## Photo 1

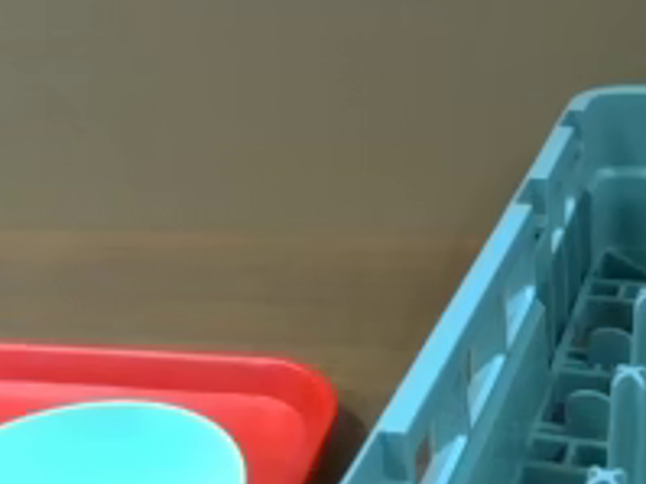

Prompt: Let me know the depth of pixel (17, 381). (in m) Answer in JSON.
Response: {"result_m": 0.521}

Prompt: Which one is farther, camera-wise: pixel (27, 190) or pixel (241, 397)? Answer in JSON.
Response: {"result": "pixel (27, 190)"}

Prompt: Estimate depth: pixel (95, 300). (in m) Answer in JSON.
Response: {"result_m": 0.609}

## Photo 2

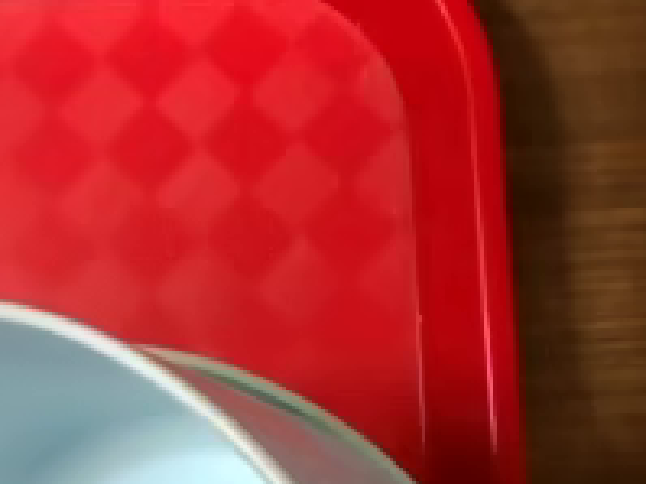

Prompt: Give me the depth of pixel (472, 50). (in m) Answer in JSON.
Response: {"result_m": 0.175}

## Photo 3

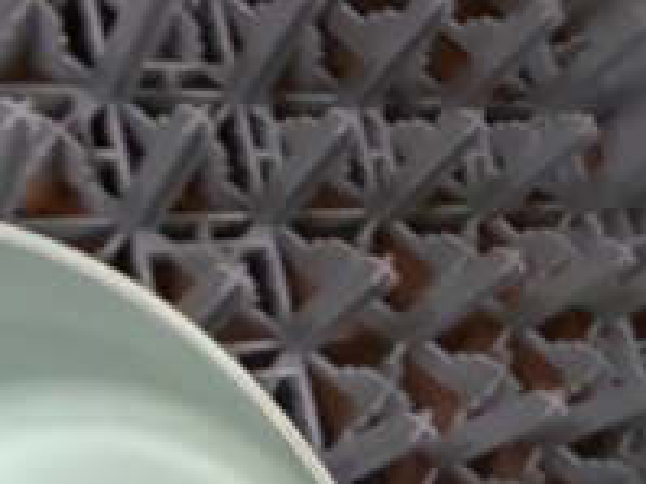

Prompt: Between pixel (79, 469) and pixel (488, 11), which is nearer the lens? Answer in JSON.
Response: {"result": "pixel (79, 469)"}

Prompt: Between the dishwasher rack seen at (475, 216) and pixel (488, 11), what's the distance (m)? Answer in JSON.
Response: {"result_m": 0.109}

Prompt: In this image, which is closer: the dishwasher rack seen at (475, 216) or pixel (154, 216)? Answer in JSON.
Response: {"result": "pixel (154, 216)"}

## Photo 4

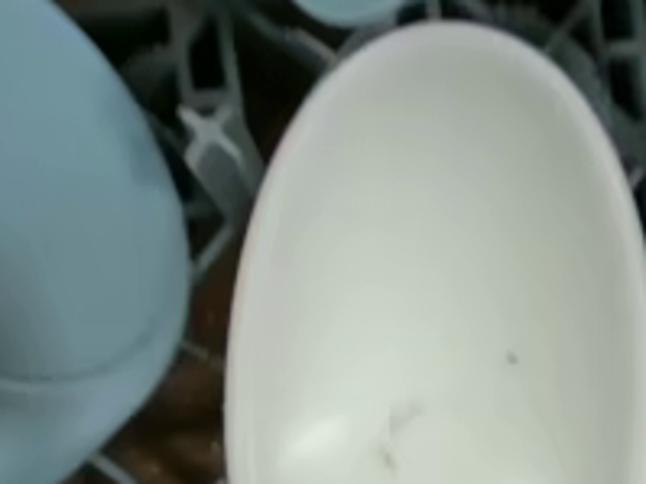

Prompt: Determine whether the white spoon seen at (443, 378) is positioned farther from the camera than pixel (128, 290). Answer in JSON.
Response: {"result": false}

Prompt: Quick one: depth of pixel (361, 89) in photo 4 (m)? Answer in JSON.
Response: {"result_m": 0.104}

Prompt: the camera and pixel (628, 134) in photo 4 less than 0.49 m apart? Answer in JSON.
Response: {"result": true}

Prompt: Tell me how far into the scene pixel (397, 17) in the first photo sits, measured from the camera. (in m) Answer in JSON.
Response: {"result_m": 0.602}

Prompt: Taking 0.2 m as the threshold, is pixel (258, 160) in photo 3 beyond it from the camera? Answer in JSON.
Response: {"result": true}

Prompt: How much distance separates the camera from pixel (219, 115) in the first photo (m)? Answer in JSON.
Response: {"result_m": 0.653}

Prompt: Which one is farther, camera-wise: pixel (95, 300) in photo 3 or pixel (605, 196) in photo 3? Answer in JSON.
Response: {"result": "pixel (605, 196) in photo 3"}

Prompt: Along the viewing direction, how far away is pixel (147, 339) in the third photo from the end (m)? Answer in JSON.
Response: {"result_m": 0.184}

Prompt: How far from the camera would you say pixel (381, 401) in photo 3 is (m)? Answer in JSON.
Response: {"result_m": 0.391}

